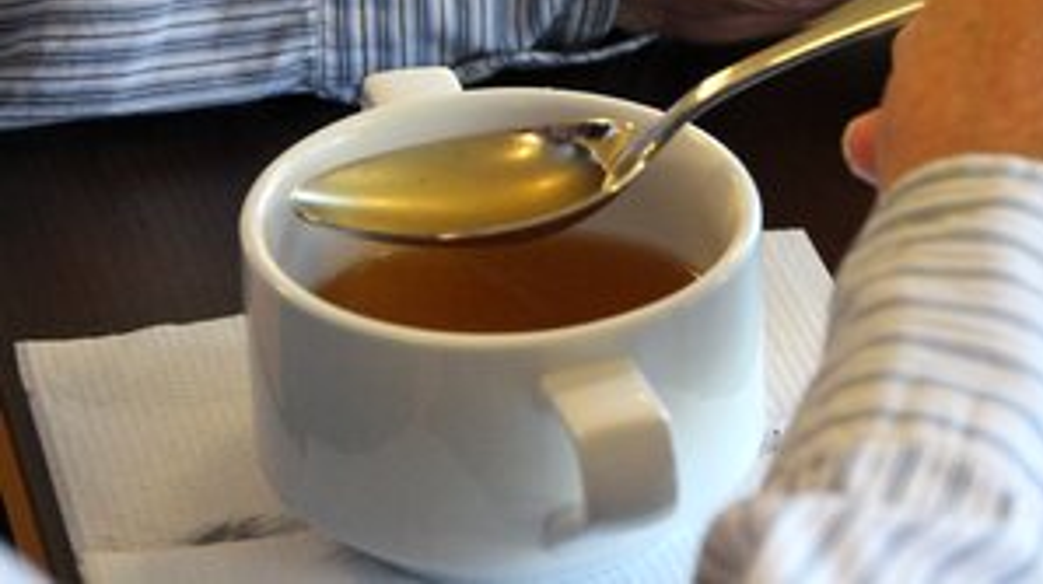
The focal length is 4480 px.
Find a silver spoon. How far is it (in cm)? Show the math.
Pixel: (558, 152)
Opposite edges: (313, 222), (922, 5)
Apparent span = sqrt((922 - 313)**2 + (222 - 5)**2) = 647 px
Real span ~ 13.0 cm
Distance = focal length * real span / apparent span = 4480 * 13.0 / 647 = 90.0 cm
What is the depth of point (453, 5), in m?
1.051
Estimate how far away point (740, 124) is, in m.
1.011
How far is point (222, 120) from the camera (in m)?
1.021
